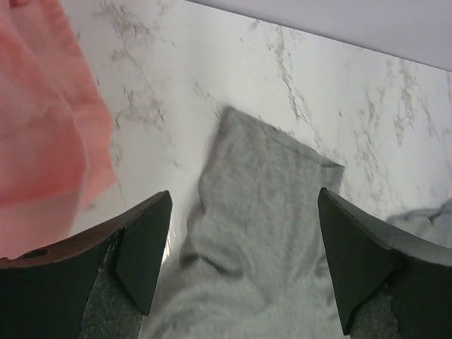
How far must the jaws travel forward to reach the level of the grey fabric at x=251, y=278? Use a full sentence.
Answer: Ignoring sideways offset, the grey fabric at x=251, y=278 is ahead of the fingertips along the gripper's pointing direction by 2.1 cm.
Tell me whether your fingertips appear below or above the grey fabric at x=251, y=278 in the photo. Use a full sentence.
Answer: The fingertips appear above the grey fabric at x=251, y=278 in the photo.
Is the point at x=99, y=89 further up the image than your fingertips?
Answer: Yes.
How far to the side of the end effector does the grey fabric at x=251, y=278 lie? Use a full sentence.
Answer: Measured left/right from the fingertips, the grey fabric at x=251, y=278 sits 0.7 cm right.
